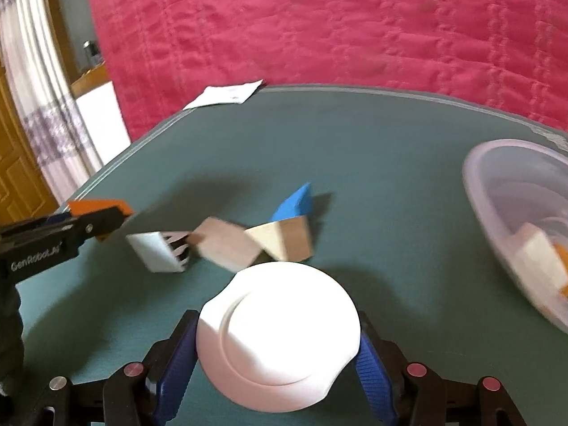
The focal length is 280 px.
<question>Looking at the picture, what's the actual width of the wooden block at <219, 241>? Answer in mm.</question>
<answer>about 31 mm</answer>
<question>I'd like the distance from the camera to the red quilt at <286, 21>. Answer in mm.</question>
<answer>about 399 mm</answer>
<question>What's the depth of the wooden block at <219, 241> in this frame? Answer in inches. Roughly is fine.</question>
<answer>about 7 in</answer>
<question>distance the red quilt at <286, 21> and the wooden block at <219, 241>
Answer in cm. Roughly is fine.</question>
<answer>about 47 cm</answer>
